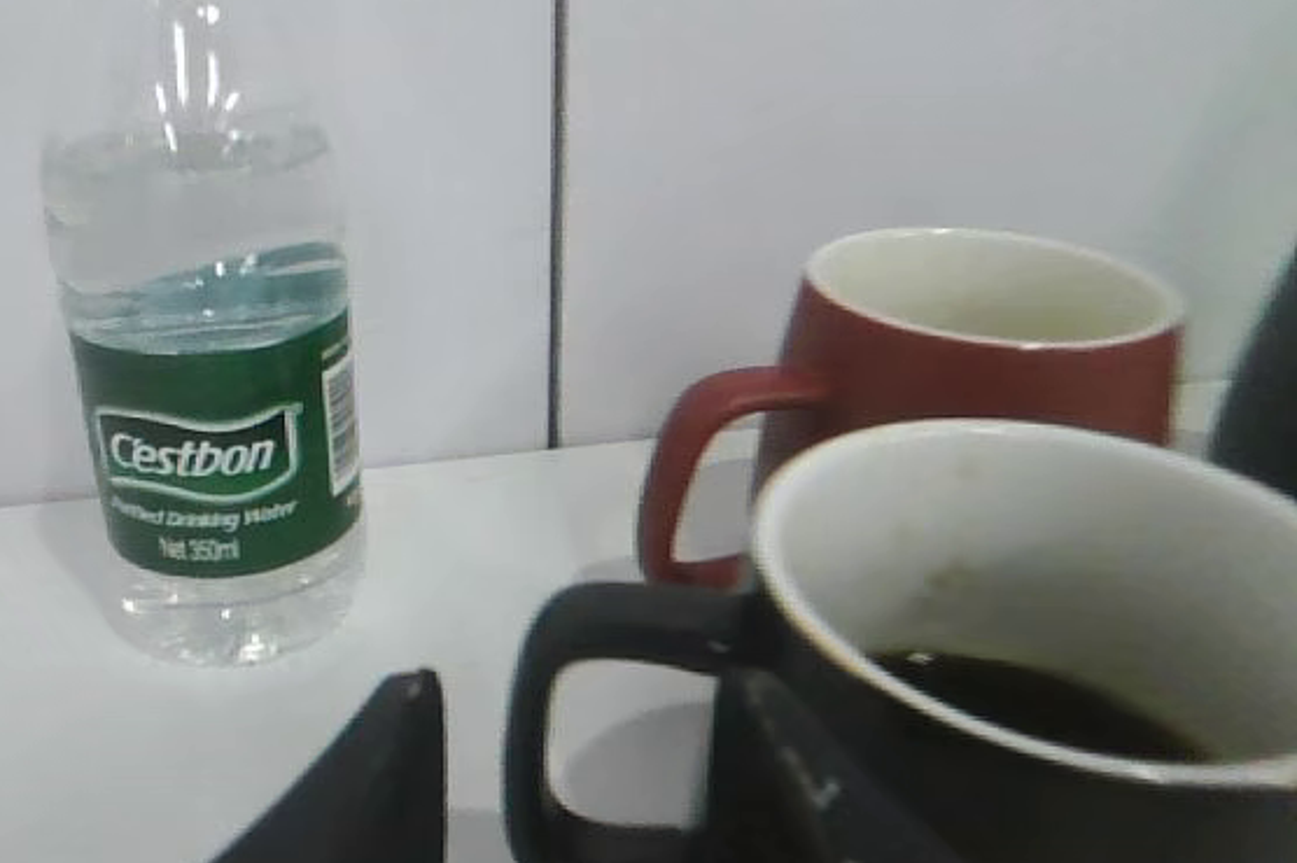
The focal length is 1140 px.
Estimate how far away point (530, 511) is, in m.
0.319
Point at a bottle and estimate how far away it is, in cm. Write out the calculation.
Position in the image: (190, 180)
Opposite edges: (61, 305), (346, 276)
Span in the image = √((346 - 61)² + (305 - 276)²) = 286 px
Actual span ≈ 5.6 cm
Depth = focal length × actual span / span in the image = 1140 × 5.6 / 286 = 22.3 cm
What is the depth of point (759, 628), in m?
0.140
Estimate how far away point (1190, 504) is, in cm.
16.5
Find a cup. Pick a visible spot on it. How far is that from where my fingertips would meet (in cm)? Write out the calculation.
Where the fingertips would meet: at (578, 779), depth ≈ 12.0 cm
Cup: at (906, 346), depth ≈ 22.6 cm
Ahead = object depth - fingertip depth = 22.6 - 12.0 = 10.6 cm
Right of the fingertips ≈ 6.7 cm
Down from the fingertips ≈ -5.4 cm
Total distance = √(ahead² + right² + down²) = √(10.6² + 6.7² + (-5.4)²) = 13.7 cm
